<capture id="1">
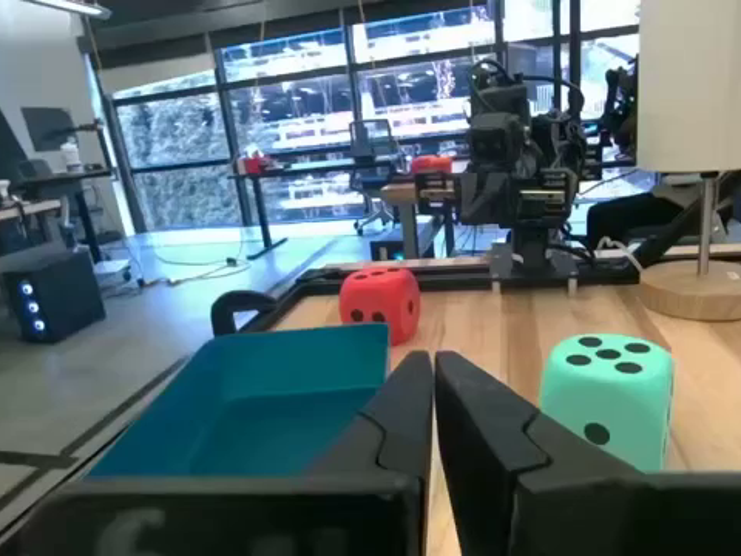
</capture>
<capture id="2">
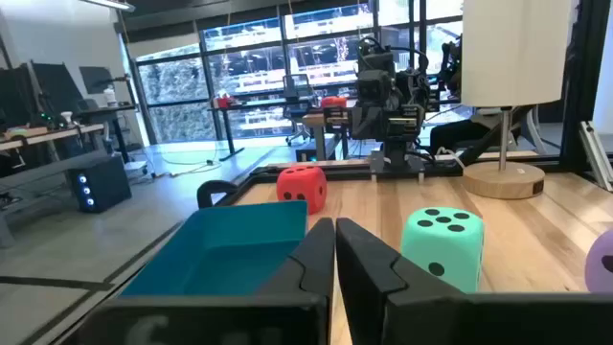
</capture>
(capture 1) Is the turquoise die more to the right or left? right
